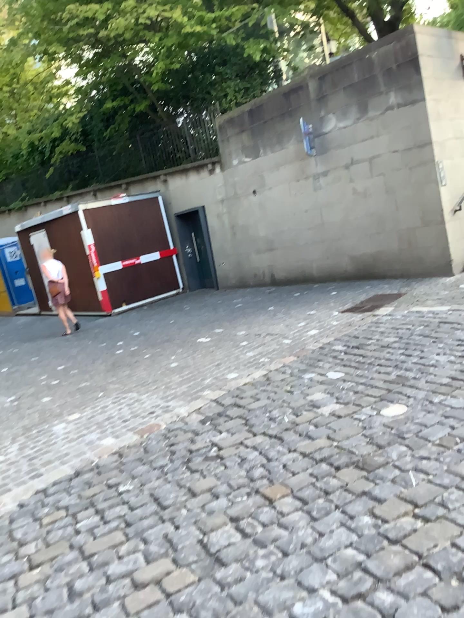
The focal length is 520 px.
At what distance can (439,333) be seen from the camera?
186 inches

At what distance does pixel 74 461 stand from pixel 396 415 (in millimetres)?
2206

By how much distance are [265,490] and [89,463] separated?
4.77 feet

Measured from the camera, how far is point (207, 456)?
325 centimetres

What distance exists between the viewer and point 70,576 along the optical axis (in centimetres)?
226

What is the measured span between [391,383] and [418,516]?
1701 mm

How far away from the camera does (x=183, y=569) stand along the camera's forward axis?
7.05 feet

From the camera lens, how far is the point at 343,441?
3008 millimetres

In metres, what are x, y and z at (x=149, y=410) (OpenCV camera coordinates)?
(-0.69, 0.92, 4.40)

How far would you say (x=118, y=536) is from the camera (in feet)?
8.25

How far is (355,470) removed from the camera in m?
2.63

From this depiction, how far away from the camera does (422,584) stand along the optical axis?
178 cm

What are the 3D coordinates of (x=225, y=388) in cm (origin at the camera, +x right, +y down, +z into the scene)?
(-5, 77, 458)

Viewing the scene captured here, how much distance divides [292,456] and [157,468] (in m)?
0.87

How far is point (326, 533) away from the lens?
218 cm

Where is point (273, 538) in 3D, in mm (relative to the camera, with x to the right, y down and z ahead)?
(183, 1023, 2230)
